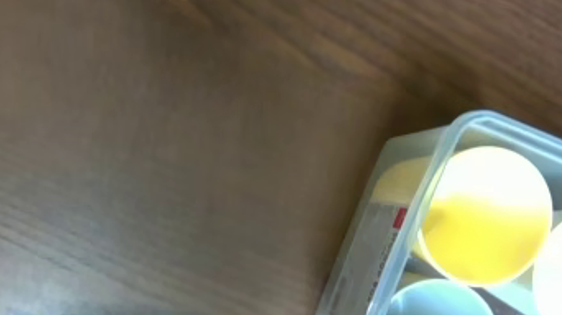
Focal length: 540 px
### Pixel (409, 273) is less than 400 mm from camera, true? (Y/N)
Y

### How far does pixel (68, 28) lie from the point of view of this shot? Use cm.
32.4 cm

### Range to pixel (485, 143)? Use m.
0.317 m

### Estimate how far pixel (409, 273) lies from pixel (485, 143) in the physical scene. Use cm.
8.5 cm

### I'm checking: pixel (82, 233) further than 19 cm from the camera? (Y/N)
Y

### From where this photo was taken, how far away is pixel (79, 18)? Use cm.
32.6 cm

